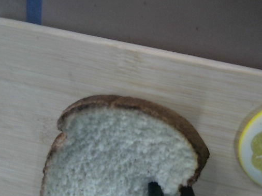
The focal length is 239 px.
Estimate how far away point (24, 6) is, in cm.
14.5
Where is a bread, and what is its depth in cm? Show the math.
Pixel: (109, 157)
Endpoints: (47, 159), (192, 184)
Span in pixels = sqrt((192 - 47)^2 + (184 - 159)^2) = 147 px
Real span ≈ 9.0 cm
Depth = focal length * real span / span in pixels = 239 * 9.0 / 147 = 14.6 cm
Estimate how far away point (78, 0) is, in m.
0.140
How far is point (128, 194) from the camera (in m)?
0.141
